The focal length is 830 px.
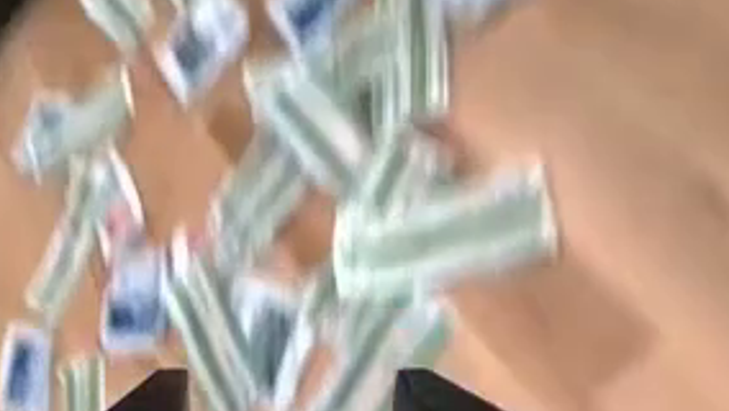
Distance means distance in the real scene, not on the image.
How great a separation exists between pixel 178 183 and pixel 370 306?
5.50 inches

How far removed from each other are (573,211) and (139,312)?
213 mm

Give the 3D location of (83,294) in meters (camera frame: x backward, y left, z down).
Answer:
(-0.431, 0.152, 0.048)

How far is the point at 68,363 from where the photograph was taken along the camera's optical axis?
42.0cm

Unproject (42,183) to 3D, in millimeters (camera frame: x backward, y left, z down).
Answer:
(-483, 195, -14)

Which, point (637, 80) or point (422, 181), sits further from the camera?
point (422, 181)

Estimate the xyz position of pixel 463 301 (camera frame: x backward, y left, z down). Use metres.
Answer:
(-0.312, -0.034, 0.035)

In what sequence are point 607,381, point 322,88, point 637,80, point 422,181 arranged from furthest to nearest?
point 322,88 → point 422,181 → point 637,80 → point 607,381

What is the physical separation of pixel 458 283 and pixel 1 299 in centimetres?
29.8

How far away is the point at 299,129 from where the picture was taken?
0.373 m

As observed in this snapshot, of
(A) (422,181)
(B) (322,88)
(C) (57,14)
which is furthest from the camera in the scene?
(C) (57,14)

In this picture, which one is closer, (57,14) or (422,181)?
(422,181)

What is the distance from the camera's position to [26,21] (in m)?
0.550

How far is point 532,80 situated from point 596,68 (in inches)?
0.90

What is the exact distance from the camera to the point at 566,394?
28.2 cm

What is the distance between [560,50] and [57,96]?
0.315 m

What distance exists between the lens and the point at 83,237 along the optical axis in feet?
1.457

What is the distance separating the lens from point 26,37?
54.3 centimetres

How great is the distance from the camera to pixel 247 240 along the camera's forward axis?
0.376m

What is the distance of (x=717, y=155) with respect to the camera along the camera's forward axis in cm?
28.3

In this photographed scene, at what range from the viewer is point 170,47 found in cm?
45.2

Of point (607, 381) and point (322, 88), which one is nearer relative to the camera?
point (607, 381)

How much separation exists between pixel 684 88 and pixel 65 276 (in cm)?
31.6
